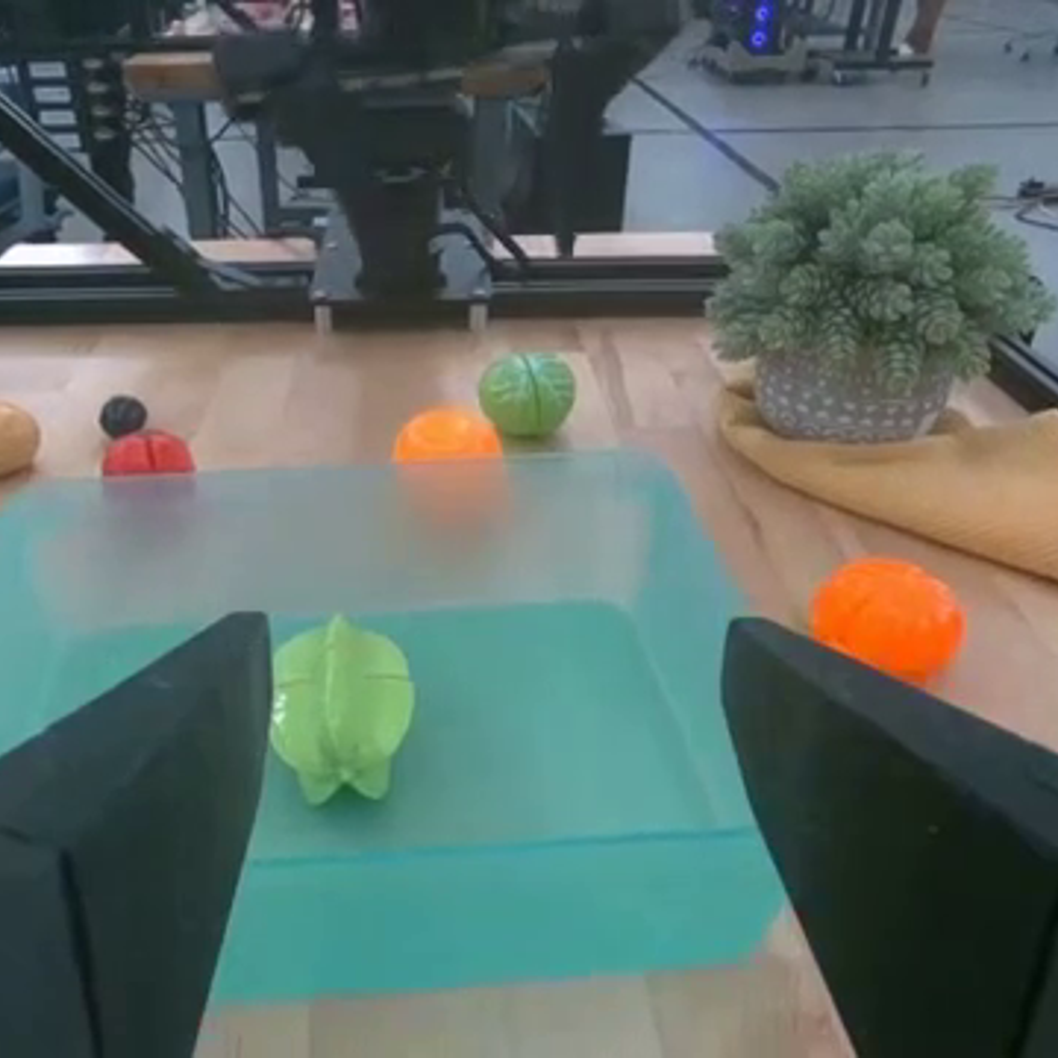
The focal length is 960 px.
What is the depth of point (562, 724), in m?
0.350
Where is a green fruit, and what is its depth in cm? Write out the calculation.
Position in the image: (530, 386)
Opposite edges: (480, 395), (574, 395)
Size in the image = 574 - 480 = 94 px
True size ≈ 5.0 cm
Depth = focal length × true size / size in the image = 960 × 5.0 / 94 = 51.1 cm
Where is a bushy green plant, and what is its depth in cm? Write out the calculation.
Position in the image: (874, 283)
Opposite edges: (869, 376), (905, 152)
Size in the image = √((905 - 869)² + (376 - 152)²) = 227 px
True size ≈ 10.6 cm
Depth = focal length × true size / size in the image = 960 × 10.6 / 227 = 44.8 cm
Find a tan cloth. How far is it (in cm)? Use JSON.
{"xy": [1000, 489], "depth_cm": 42.8}
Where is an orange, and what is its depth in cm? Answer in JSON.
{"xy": [889, 612], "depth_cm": 35.1}
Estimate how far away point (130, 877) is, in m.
0.068
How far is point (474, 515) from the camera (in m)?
0.385
